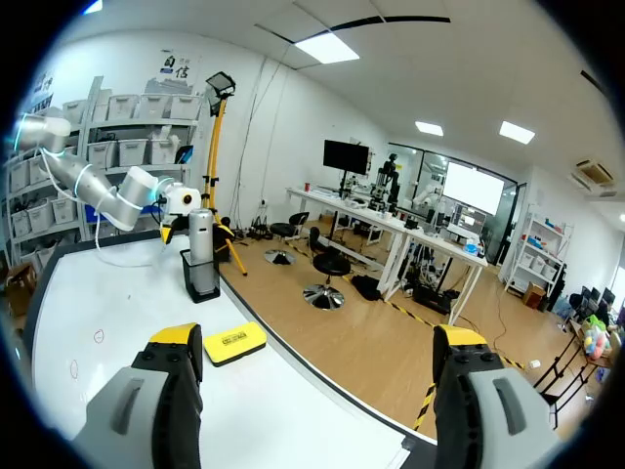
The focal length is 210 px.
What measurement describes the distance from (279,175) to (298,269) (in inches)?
62.09

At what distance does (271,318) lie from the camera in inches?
56.63

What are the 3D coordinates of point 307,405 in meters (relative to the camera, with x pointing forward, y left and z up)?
(0.234, 0.016, -0.248)

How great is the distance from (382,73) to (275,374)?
11.208ft

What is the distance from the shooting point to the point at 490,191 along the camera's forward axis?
4.518 ft

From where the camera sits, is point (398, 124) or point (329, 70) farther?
point (398, 124)

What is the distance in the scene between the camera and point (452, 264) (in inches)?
133.72

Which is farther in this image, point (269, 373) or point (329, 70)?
point (329, 70)

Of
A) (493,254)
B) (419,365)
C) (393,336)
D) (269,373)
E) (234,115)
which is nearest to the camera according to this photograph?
(269,373)

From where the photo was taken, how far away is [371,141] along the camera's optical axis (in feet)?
15.26

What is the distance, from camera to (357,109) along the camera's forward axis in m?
3.91

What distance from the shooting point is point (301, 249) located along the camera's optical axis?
2735 millimetres

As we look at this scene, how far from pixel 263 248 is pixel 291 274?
635 millimetres

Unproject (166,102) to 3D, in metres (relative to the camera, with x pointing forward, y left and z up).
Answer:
(1.131, 1.331, 1.206)

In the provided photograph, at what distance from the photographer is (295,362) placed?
31.3cm

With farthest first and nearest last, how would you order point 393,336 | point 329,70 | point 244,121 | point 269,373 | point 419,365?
point 329,70 → point 244,121 → point 393,336 → point 419,365 → point 269,373

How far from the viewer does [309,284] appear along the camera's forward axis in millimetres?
1978

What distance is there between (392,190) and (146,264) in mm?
3986

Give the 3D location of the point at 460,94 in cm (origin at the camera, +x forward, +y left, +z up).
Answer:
(185.3, -205.0, 208.0)

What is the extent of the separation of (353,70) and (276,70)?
3.741ft

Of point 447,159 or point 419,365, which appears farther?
point 447,159

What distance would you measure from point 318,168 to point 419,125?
8.447 ft

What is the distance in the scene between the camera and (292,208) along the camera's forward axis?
3.44 m
